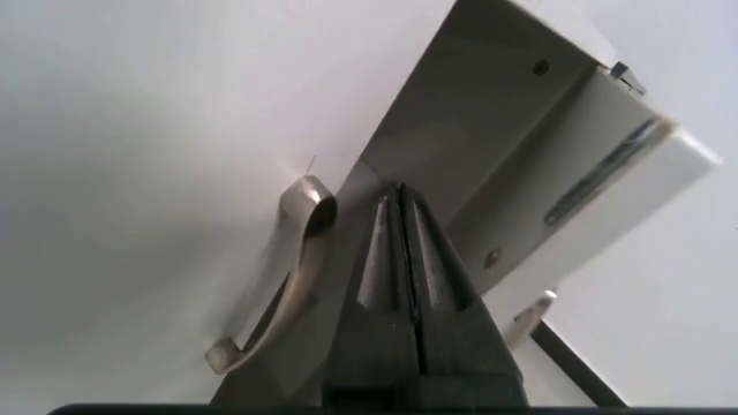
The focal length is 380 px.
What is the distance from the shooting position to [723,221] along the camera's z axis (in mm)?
646
